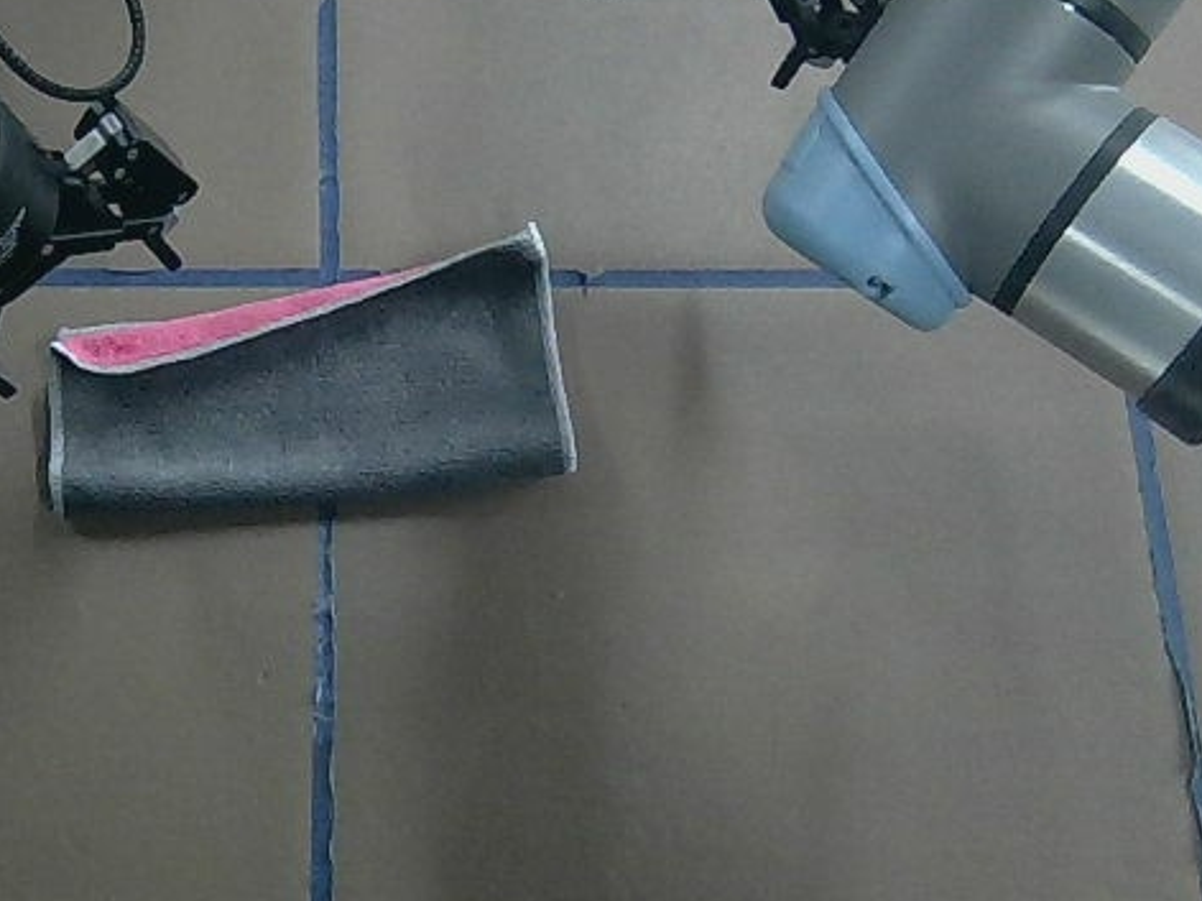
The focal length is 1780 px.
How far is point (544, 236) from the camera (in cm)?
89.8
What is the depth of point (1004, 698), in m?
0.82
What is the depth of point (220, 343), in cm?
86.6
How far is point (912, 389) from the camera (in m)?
0.88
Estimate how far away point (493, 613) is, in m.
0.84
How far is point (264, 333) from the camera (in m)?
0.87
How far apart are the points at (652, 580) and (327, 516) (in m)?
0.16
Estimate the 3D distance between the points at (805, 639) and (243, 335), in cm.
30.3
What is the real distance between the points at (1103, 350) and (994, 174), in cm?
6.4
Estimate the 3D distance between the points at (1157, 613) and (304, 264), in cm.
44.1
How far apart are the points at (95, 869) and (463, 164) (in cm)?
40.0
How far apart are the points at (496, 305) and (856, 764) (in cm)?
27.9
